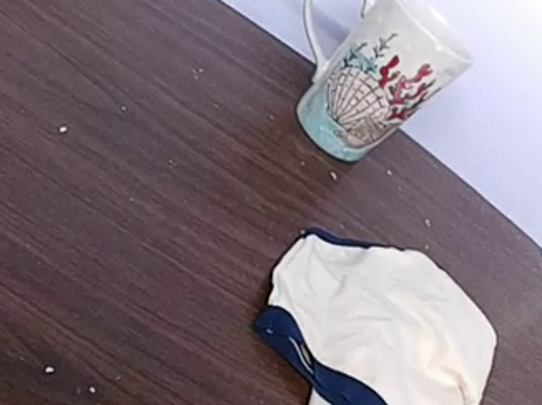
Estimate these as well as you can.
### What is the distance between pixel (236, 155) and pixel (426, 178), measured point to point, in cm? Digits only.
24.7

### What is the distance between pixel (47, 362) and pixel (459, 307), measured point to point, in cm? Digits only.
30.6

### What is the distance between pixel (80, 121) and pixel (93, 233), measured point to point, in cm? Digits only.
8.3

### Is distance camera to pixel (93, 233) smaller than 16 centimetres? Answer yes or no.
No

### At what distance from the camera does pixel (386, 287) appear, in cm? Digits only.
38.0

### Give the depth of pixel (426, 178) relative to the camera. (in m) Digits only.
0.567

